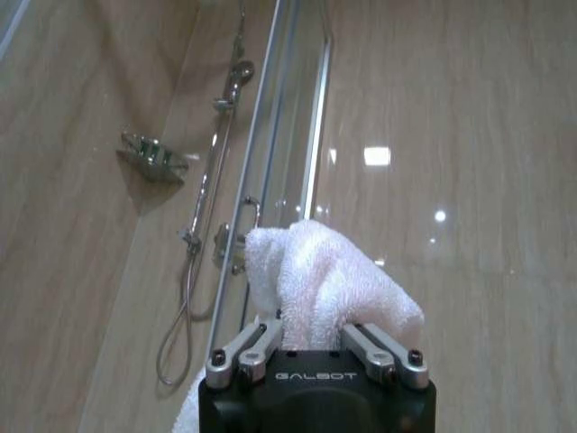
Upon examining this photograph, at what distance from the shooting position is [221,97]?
5.073 feet

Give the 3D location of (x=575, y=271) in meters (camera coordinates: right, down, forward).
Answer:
(0.897, 0.127, 0.903)

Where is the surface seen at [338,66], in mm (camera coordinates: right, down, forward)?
(234, -551, 1407)

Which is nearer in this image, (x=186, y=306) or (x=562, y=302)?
(x=562, y=302)

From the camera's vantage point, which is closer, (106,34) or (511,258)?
(511,258)

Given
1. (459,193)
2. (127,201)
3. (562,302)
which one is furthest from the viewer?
(127,201)

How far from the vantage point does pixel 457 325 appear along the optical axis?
946 millimetres

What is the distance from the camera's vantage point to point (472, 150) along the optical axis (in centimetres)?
110.8

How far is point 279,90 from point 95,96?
2.819 feet

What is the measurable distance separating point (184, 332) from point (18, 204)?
0.655m

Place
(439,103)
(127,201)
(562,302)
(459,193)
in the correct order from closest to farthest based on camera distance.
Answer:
1. (562,302)
2. (459,193)
3. (439,103)
4. (127,201)

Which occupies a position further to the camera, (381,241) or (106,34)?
(106,34)

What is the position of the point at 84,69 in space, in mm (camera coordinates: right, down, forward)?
(-835, -451, 1175)

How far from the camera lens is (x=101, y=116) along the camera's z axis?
1250 millimetres

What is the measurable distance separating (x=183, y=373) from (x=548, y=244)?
4.392 ft

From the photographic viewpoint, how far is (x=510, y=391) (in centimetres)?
85.1

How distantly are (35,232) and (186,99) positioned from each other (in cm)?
86.3

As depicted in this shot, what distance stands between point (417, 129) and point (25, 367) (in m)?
1.612

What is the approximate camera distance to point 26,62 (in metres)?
0.997

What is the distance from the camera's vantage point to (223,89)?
1.569 m

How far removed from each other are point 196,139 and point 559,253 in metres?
1.531

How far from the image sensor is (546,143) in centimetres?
103.9

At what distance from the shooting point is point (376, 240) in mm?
1108
